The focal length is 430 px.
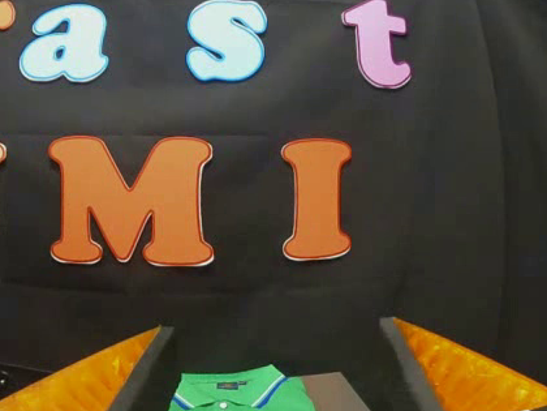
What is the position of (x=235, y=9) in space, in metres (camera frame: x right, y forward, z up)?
(-0.105, 1.015, 0.588)

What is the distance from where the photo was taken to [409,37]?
3.662 ft

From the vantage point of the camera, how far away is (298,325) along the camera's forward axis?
1007 millimetres

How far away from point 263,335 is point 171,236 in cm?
34.9

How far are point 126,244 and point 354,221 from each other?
0.549 meters

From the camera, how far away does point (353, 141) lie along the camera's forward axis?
1.056 metres

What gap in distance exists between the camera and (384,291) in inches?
41.51

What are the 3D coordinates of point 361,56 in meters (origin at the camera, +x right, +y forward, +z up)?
(0.240, 1.075, 0.458)

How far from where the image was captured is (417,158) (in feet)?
3.587

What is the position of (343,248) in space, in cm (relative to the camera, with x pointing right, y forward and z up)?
(17.0, 103.9, -12.4)

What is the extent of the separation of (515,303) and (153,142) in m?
1.157

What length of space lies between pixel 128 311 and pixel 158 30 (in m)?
0.793

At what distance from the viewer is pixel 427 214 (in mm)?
1090

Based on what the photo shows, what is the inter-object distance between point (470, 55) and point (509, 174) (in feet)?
1.447

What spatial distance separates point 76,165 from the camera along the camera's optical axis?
3.007 ft

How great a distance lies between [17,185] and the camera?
0.896 meters

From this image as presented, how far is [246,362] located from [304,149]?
61.2 cm

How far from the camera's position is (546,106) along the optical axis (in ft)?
3.523
